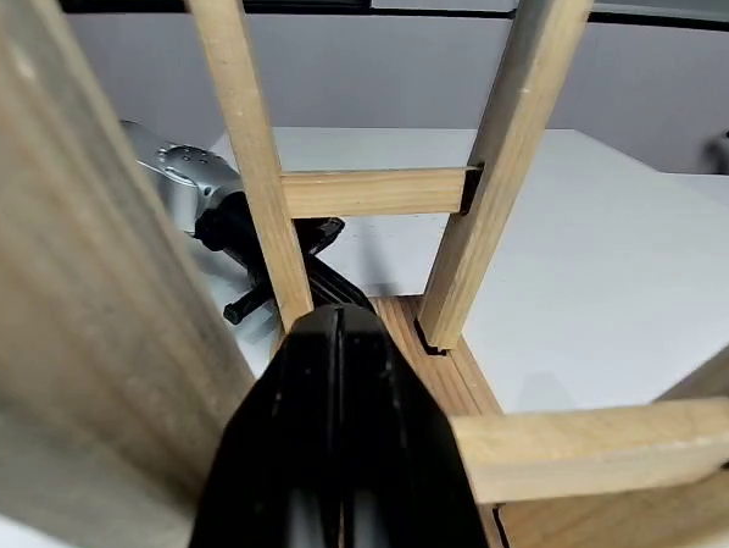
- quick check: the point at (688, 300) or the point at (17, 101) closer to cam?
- The point at (17, 101).
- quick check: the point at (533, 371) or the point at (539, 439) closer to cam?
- The point at (539, 439).
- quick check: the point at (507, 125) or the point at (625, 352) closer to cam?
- The point at (507, 125).
